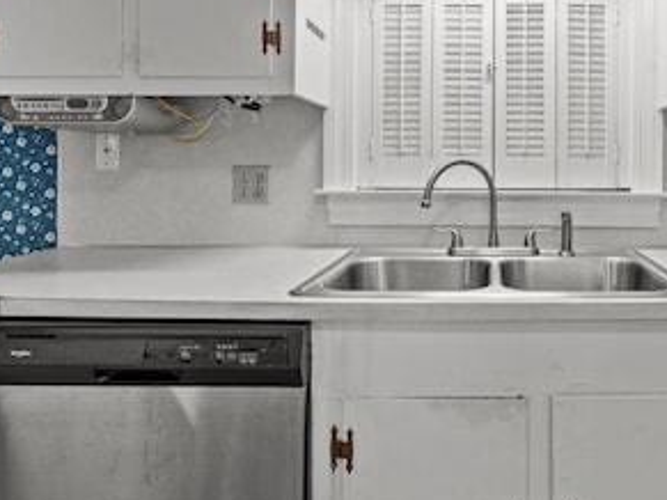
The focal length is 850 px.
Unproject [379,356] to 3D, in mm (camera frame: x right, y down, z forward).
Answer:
(98, 213, 1771)

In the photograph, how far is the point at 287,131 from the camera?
8.56 ft

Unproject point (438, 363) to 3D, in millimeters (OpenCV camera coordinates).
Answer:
(216, 228, 1746)

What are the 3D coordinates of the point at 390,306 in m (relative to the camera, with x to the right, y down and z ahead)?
(0.12, 0.11, 1.75)

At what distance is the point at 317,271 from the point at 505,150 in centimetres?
74

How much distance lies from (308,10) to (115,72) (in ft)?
1.67

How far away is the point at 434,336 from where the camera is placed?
5.72ft

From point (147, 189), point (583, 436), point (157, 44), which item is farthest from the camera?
point (147, 189)

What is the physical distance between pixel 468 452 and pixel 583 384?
268 mm

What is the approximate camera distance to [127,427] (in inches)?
73.0

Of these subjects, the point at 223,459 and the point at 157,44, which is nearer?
the point at 223,459

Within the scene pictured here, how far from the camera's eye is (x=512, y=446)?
5.69ft

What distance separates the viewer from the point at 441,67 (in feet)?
8.26

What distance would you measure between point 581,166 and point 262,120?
3.17 ft

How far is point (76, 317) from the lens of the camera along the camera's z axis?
6.19 ft

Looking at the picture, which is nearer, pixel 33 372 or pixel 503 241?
pixel 33 372

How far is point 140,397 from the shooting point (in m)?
1.85

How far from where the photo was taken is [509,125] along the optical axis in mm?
2497

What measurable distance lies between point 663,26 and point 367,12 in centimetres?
88

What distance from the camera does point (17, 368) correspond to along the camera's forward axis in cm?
190

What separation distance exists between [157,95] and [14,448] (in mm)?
884

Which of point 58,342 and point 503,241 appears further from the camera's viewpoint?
point 503,241

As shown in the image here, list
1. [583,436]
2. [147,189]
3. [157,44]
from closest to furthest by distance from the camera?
1. [583,436]
2. [157,44]
3. [147,189]
